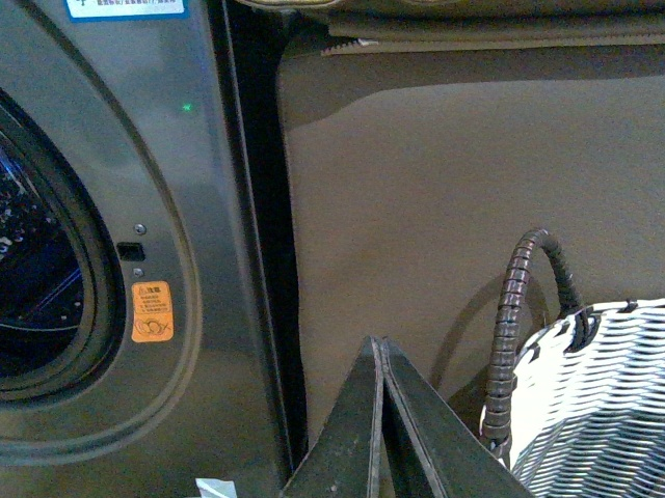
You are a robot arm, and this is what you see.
Distance from camera to the spot at pixel (77, 422) minus distance to the spot at pixel (360, 241): what is it?
Answer: 0.093 m
Does the spot at pixel (407, 287) or the spot at pixel (135, 22) sit farther from the camera?
Answer: the spot at pixel (407, 287)
How far is the spot at pixel (360, 241) from the spot at pixel (135, 22)?
Answer: 0.197 m
i need the depth for the spot at pixel (11, 143)
Answer: 0.274 m
In terms of distance to the camera, which is greater: the spot at pixel (382, 35) or the spot at pixel (352, 470)?
Answer: the spot at pixel (382, 35)
Based on this photo, what's the distance between the spot at pixel (77, 422) and the spot at pixel (11, 143)?
Answer: 0.278 m
